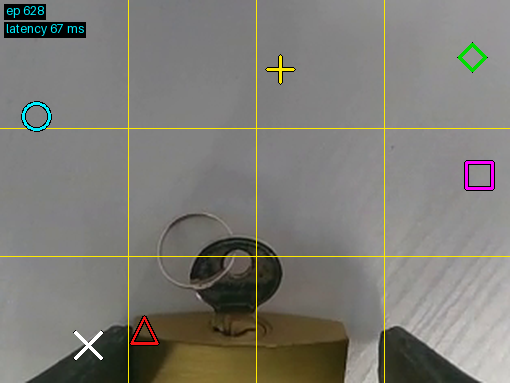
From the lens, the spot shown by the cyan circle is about five inches away.
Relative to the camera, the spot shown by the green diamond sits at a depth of five inches.
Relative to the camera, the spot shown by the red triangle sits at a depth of five inches.
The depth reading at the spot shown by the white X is five inches.
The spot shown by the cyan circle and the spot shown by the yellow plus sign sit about two inches from each other.
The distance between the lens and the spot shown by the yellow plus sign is five inches.
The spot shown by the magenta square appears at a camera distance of six inches.
